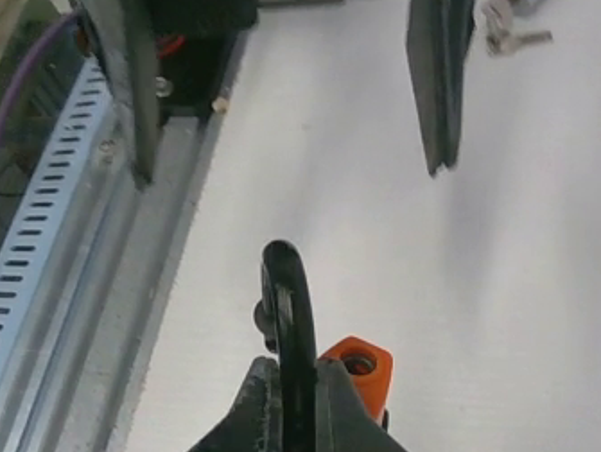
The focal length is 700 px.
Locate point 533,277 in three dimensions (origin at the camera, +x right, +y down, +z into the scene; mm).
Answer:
(120, 27, 355)

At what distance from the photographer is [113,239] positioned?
1.426ft

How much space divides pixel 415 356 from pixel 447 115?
0.172m

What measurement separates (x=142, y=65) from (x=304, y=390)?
12.6 centimetres

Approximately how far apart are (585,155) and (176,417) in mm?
264

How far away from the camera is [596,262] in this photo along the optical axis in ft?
1.153

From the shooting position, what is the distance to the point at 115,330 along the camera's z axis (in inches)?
15.62

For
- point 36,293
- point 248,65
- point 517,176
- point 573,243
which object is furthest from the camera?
point 248,65

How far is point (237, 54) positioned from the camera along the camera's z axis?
0.500m

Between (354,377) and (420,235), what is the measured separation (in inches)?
9.29

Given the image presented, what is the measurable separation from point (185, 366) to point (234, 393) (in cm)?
3.3

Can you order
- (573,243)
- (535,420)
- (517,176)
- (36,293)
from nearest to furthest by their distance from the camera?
(535,420) → (573,243) → (517,176) → (36,293)

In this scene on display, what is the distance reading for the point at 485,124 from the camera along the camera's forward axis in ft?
1.367

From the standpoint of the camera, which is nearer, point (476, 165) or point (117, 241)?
point (476, 165)

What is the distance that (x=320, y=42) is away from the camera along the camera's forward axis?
1.598ft

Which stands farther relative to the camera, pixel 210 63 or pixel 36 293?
pixel 210 63

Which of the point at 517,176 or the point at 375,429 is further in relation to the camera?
the point at 517,176

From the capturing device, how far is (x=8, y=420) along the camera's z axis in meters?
0.378

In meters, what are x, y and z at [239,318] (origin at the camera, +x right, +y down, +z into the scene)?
(-0.033, 0.051, 0.379)

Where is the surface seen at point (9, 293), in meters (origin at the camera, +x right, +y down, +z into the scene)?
(-0.178, 0.042, 0.428)

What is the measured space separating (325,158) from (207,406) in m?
0.165

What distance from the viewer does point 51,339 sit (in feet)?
1.311

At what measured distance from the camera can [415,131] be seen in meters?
0.425
